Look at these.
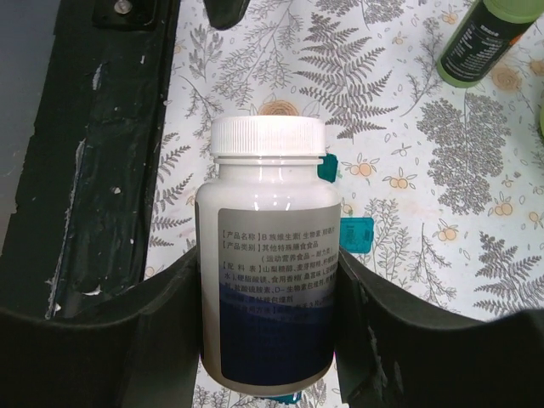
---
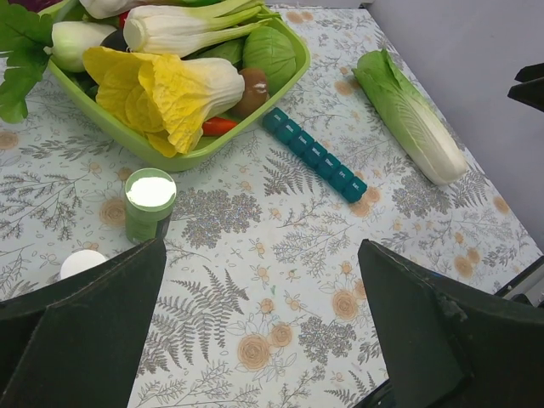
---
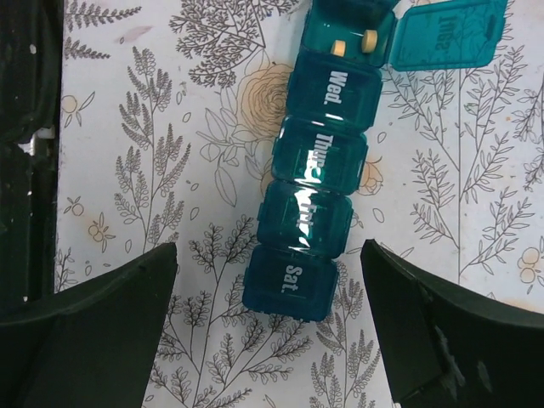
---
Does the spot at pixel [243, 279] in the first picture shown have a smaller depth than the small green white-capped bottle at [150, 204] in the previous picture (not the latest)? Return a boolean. True
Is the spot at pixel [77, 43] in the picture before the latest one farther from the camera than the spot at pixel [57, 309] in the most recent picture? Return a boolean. True
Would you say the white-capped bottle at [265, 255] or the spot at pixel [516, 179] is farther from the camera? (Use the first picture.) The spot at pixel [516, 179].
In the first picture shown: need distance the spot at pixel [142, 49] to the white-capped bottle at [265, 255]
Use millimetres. 353 mm.
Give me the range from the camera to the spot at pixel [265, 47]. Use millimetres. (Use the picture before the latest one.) 504 mm.
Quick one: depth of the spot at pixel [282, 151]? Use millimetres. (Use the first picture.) 95 mm.
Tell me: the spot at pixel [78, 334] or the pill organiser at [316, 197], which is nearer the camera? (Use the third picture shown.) The spot at pixel [78, 334].
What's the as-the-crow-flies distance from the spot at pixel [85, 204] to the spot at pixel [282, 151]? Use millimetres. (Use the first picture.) 279 mm.
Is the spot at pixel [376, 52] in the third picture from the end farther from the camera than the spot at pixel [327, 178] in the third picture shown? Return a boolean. True
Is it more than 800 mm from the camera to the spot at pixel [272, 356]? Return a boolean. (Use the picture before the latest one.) False
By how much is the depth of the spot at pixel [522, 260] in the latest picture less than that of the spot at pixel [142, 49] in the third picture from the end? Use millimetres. 187 mm.
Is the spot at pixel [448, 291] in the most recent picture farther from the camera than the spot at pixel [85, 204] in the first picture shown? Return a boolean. False
